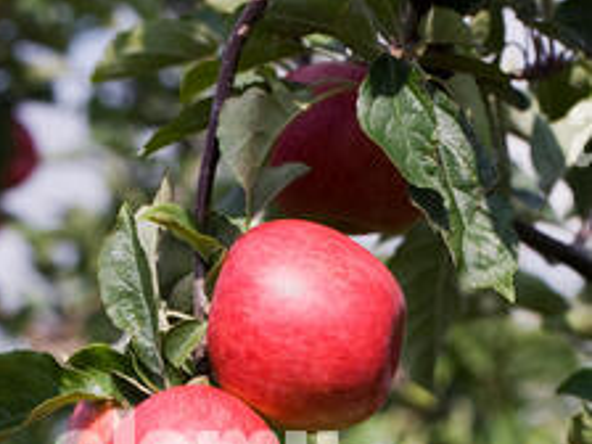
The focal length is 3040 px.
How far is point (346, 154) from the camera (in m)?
1.265
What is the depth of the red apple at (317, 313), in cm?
115.1
